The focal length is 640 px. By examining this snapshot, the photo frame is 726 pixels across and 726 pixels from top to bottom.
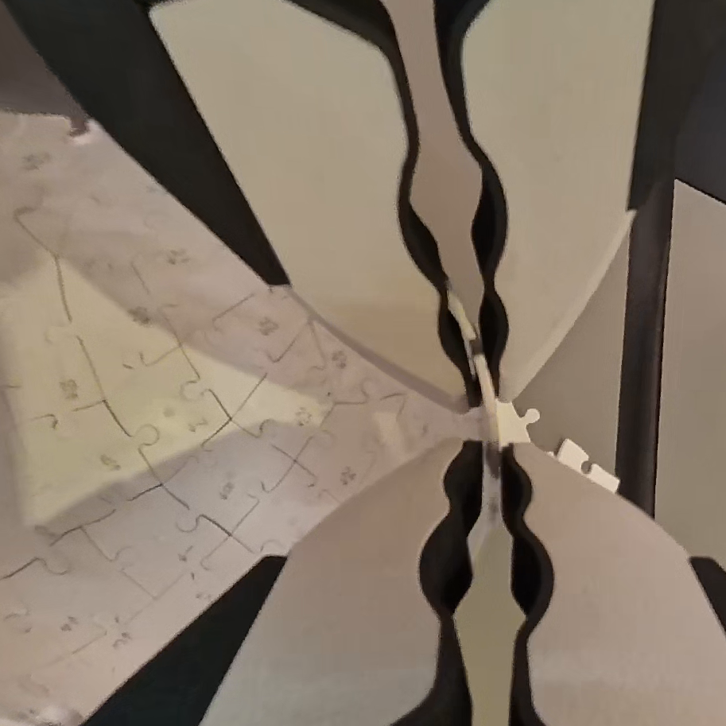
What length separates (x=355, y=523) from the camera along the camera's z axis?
0.327ft

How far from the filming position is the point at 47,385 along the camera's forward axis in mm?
183

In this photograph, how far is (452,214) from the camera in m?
0.27

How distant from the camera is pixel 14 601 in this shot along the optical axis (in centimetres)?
15.3

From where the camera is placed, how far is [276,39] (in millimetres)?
95

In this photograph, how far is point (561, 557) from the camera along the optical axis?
0.09 metres

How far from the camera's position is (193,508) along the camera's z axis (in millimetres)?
198

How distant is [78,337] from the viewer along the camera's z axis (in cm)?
18.7
